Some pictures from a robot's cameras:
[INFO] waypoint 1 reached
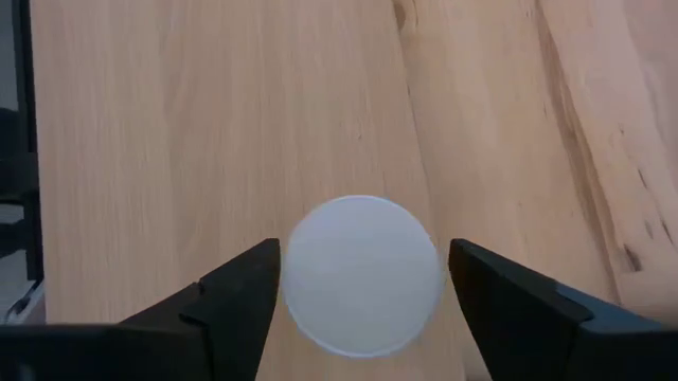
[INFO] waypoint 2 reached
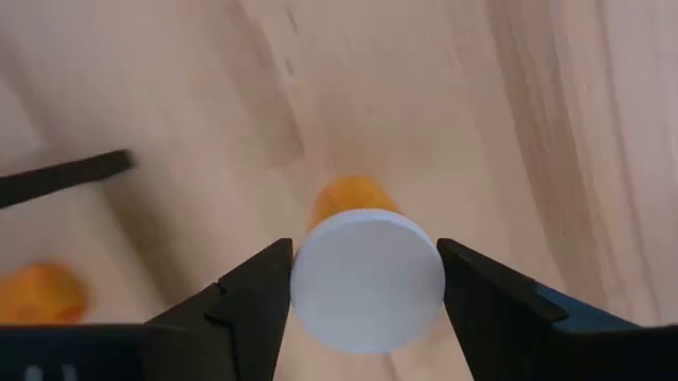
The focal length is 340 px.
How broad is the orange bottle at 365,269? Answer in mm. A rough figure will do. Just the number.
42
